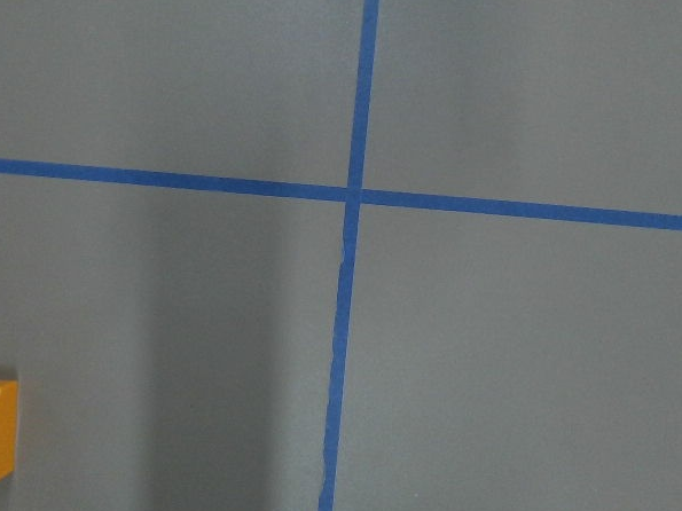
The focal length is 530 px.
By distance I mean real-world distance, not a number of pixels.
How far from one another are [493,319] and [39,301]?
12.38 inches

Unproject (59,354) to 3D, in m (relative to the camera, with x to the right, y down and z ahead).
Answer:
(-0.196, 0.069, 0.368)

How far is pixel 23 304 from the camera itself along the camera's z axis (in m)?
0.37

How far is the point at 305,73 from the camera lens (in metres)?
0.36

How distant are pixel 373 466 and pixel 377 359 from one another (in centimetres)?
7.5

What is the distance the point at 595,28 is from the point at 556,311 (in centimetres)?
19.5

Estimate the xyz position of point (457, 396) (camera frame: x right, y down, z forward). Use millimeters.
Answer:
(81, 98, 368)

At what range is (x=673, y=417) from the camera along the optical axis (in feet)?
1.21

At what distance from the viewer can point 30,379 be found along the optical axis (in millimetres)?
369

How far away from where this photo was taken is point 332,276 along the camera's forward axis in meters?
0.36

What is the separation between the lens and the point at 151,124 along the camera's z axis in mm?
362

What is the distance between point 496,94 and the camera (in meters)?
0.36

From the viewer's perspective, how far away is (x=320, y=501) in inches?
14.59

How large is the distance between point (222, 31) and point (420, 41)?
0.14m

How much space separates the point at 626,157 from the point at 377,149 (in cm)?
17.0

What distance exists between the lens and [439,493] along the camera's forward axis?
370 mm

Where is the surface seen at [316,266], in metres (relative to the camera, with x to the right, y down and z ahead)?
(-0.017, 0.007, 0.365)

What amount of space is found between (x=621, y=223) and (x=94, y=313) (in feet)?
1.21
